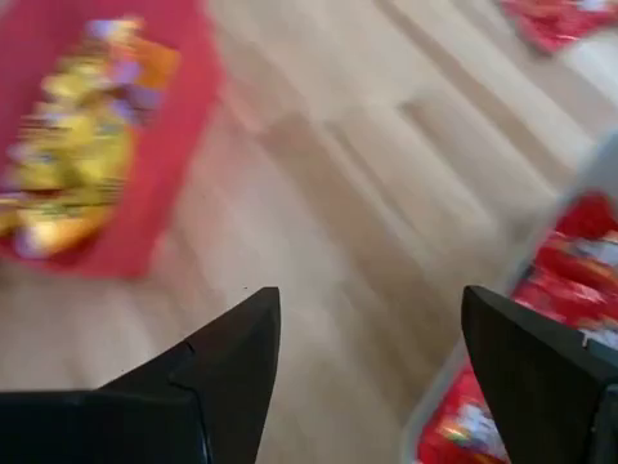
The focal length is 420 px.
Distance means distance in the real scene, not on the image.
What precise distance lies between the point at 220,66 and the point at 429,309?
21.9 cm

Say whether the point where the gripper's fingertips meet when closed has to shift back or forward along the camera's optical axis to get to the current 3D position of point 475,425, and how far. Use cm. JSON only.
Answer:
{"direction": "forward", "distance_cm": 7.3}

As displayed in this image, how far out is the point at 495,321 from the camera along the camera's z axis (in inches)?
3.32

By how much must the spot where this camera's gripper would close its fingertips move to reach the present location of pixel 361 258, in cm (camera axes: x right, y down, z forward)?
(1.5, -0.2, 15.6)

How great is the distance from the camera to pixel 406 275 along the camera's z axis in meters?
0.26

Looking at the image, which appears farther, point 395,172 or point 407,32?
point 407,32

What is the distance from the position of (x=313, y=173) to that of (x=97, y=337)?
175mm

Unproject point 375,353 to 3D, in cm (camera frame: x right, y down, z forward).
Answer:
(4.0, 7.3, 24.8)

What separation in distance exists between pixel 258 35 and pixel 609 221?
27.2 cm

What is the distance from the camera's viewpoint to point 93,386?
0.27m

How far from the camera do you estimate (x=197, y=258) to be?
279 mm

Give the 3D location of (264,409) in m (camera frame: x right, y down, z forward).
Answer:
(-0.009, 0.038, 0.091)

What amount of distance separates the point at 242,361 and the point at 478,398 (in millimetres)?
150

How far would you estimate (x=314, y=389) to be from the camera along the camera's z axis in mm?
247

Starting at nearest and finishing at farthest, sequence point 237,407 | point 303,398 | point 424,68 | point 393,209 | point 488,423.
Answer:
point 237,407 → point 488,423 → point 303,398 → point 393,209 → point 424,68

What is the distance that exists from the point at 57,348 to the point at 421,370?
9.03 inches

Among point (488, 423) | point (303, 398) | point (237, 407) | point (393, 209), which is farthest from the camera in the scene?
point (393, 209)

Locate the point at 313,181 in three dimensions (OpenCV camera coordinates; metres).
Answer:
(0.004, -0.034, 0.283)

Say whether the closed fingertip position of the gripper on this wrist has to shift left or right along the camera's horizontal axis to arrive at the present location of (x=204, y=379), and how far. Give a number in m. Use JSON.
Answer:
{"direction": "left", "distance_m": 0.033}

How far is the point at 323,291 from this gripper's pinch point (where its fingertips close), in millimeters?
155

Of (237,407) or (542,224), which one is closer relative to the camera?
(237,407)

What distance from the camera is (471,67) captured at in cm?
28.9

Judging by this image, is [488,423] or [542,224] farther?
[542,224]

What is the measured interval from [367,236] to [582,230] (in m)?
0.13

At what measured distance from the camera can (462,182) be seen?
0.880 ft

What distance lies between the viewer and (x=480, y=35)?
295 millimetres

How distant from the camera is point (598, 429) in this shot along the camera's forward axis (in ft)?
0.18
